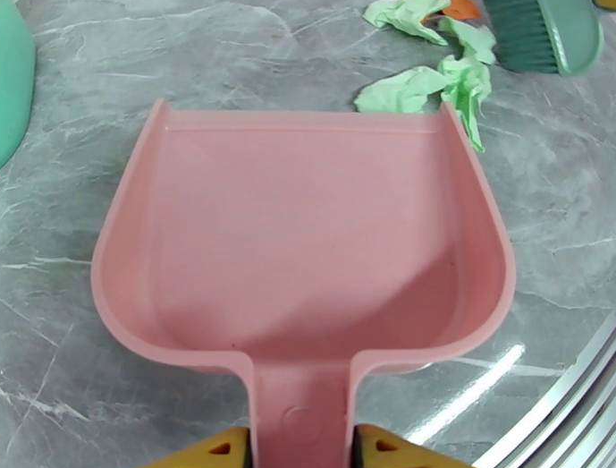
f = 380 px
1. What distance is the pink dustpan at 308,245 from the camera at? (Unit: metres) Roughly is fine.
0.14m
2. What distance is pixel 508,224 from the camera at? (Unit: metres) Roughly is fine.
0.23m
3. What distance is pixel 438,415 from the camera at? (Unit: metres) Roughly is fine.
0.20m
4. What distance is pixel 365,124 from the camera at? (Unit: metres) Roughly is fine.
0.17m
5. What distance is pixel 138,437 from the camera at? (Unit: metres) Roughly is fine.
0.19m
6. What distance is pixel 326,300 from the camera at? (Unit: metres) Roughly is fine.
0.13m
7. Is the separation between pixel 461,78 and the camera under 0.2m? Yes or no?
no
